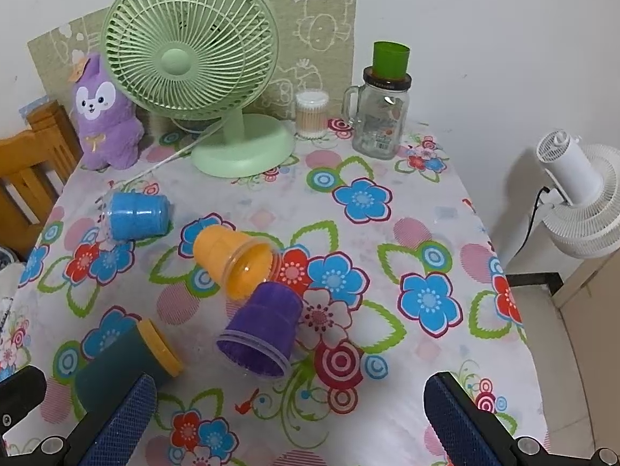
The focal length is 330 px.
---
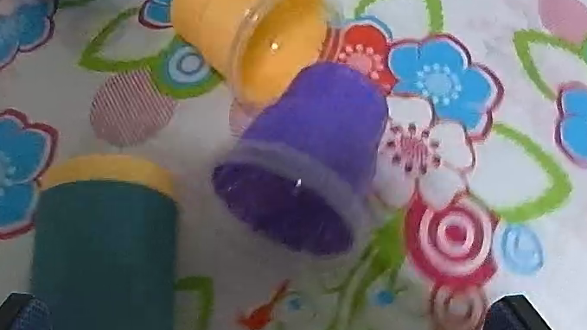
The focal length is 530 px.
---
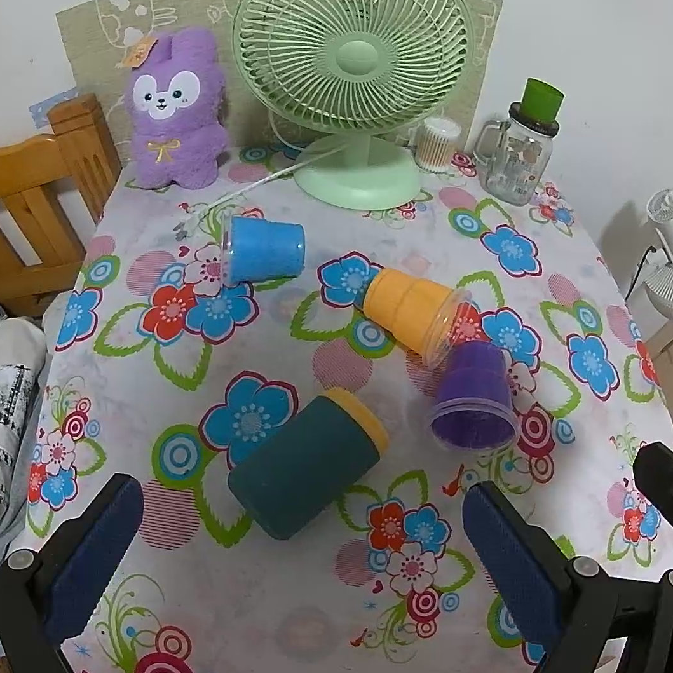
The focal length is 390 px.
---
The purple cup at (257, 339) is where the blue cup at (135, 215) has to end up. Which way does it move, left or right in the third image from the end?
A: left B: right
B
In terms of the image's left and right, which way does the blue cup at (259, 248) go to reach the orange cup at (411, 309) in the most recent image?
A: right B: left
A
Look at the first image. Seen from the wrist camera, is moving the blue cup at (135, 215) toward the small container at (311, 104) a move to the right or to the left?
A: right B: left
A
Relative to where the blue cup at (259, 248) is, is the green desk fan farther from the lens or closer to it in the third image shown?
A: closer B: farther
A
